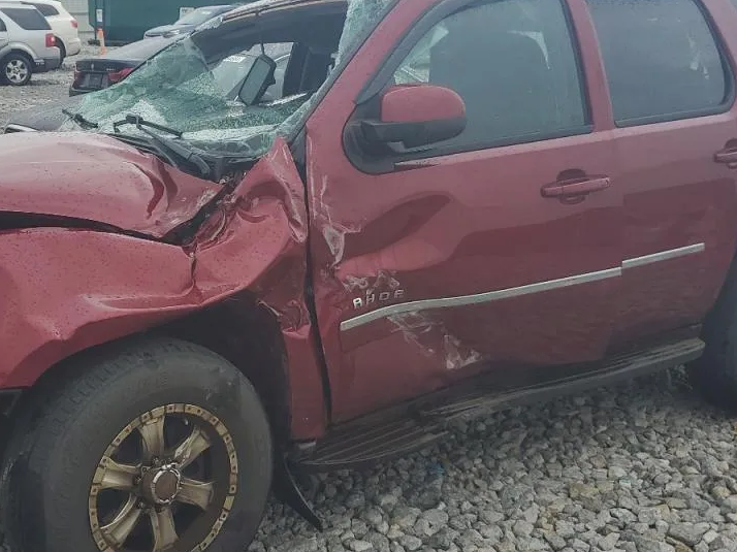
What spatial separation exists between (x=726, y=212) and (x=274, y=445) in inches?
84.4

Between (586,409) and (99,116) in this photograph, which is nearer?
(99,116)

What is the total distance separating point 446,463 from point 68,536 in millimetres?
1834

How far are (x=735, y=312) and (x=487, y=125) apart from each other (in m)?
1.57

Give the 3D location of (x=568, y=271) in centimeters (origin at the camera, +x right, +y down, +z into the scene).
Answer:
(72, -1, 372)

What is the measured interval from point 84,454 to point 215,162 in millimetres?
1030

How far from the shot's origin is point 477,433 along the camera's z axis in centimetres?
437

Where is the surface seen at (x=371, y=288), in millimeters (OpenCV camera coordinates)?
(6, 40, 3208)

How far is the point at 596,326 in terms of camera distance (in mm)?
3898

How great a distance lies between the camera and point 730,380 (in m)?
4.46

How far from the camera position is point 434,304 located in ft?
11.1

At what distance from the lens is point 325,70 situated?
3639 mm

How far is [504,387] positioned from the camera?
3742 mm

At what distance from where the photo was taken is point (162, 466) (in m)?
2.81

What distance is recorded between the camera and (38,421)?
264 cm

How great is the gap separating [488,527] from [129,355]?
1.54 meters

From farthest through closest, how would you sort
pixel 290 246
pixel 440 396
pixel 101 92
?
1. pixel 101 92
2. pixel 440 396
3. pixel 290 246

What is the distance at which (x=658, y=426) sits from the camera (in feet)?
15.0

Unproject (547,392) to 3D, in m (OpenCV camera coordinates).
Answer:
(0.66, 0.43, 3.78)

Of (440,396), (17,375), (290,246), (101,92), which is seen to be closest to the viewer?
(17,375)

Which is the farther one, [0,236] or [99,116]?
[99,116]

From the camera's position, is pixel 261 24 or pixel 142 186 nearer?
pixel 142 186

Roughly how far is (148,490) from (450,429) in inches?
45.9
